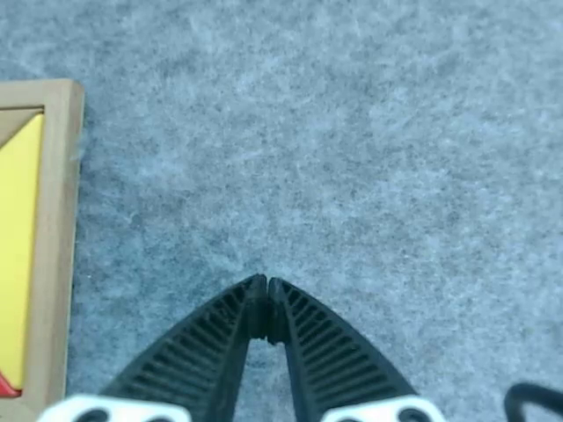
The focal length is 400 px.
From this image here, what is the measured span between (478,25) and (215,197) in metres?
0.12

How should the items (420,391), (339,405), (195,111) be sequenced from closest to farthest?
1. (339,405)
2. (420,391)
3. (195,111)

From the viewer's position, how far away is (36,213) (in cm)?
13.9

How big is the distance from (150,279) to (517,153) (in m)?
0.14

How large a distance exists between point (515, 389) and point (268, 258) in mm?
90

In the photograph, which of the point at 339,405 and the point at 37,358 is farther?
the point at 37,358

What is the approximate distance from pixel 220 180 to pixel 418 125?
74mm

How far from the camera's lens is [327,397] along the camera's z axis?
0.263ft

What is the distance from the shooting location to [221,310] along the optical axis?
108mm

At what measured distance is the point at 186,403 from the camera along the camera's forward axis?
79mm

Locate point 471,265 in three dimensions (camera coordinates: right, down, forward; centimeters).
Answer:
(6.0, 1.8, 13.4)

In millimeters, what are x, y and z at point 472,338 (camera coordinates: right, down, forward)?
(59, 42, 130)

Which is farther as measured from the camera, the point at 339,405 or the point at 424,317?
the point at 424,317

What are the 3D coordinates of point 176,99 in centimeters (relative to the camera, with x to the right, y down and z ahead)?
(-4.4, -4.2, 15.0)

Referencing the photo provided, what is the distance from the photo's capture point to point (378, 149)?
0.465ft

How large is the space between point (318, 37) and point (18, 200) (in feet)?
0.40

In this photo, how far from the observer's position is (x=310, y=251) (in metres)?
0.14

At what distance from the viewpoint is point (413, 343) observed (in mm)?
131

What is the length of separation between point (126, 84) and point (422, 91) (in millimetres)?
111

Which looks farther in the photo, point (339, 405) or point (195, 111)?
point (195, 111)

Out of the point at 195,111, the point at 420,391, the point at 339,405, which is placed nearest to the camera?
the point at 339,405

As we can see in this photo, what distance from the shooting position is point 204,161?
0.478 ft

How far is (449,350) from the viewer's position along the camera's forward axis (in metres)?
0.13
